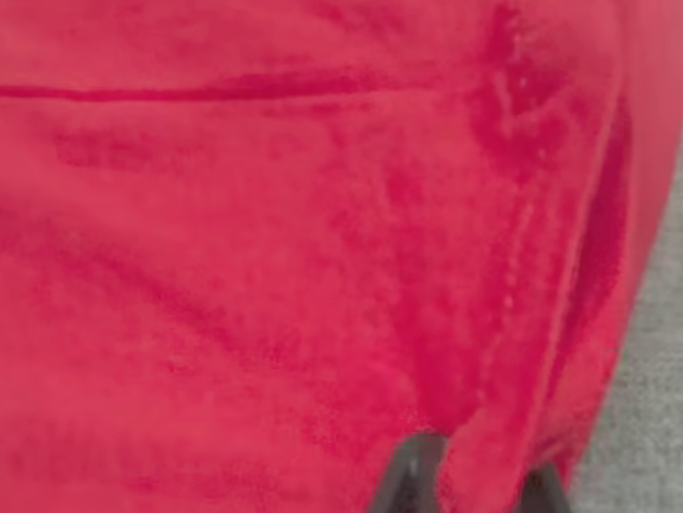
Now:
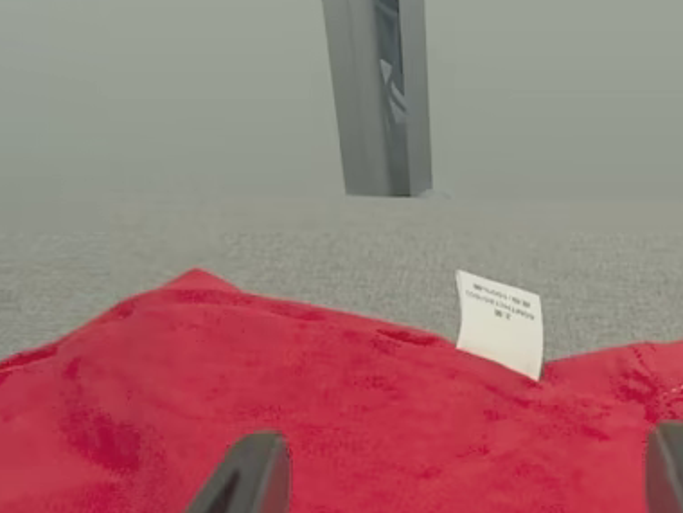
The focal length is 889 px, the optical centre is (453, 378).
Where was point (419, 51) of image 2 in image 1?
out of view
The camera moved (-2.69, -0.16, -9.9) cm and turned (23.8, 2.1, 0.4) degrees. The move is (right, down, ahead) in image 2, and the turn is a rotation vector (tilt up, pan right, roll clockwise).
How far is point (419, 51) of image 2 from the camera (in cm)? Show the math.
Same point in image 1: out of view, so can't triangulate
Depth by eye ≈ 63.2 cm
